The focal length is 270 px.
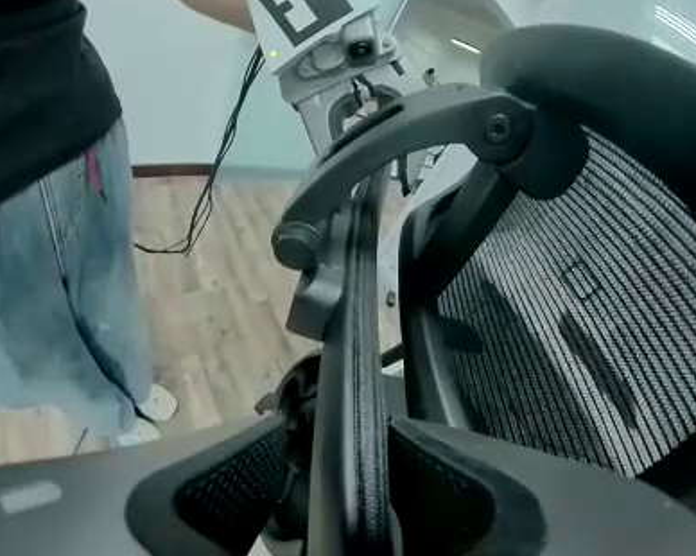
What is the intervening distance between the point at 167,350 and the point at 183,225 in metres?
0.734

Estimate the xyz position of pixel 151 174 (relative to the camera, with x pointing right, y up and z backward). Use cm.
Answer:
(-124.8, 67.4, -145.2)

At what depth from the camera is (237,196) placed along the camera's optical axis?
1.654 meters

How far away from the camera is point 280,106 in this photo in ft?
5.195

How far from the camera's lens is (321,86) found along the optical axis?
0.191 meters

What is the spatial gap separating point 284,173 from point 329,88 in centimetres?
193.9

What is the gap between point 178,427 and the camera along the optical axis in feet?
2.506

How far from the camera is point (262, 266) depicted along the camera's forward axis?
4.548 ft

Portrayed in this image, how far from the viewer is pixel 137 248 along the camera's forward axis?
1126mm

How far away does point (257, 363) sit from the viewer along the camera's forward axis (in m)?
1.051

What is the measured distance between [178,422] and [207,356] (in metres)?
0.280

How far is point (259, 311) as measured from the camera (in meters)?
1.211

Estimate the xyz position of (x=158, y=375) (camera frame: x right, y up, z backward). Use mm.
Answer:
(-702, -358, -843)

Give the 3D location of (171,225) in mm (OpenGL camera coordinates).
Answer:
(-949, 294, -1295)

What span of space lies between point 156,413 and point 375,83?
40.30 inches

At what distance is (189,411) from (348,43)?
1079mm

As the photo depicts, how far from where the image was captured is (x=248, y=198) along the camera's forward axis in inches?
66.53
